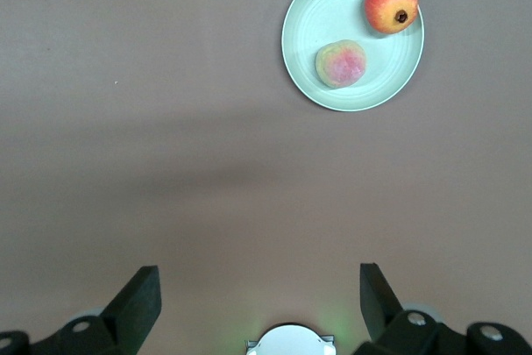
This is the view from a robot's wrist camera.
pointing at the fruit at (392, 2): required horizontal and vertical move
right 0.17 m; up 0.22 m
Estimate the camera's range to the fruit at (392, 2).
approximately 0.47 m
